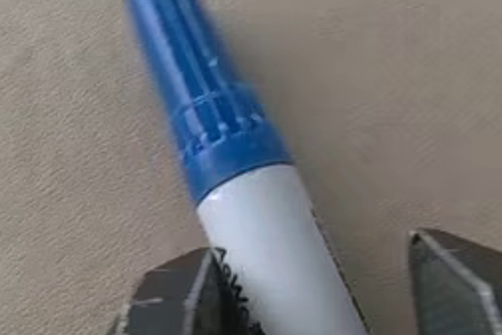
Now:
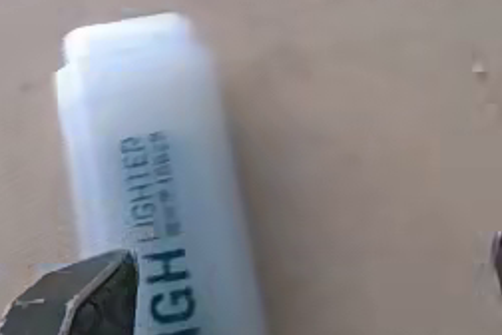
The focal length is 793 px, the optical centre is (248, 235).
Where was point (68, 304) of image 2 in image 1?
on the gripper
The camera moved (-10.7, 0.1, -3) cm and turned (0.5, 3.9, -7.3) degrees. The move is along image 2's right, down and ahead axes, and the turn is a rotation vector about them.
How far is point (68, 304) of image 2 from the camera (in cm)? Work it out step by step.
In image 1: it moves with the camera, so can't triangulate
Depth ≈ 8.4 cm
